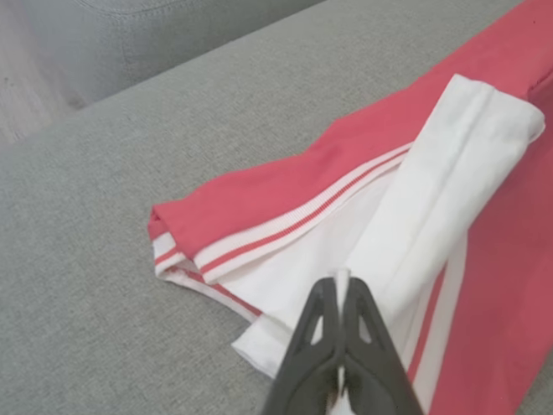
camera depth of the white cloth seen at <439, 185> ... 14 cm
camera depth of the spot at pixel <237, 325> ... 19 cm
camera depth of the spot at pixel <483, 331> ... 16 cm
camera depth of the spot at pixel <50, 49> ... 67 cm
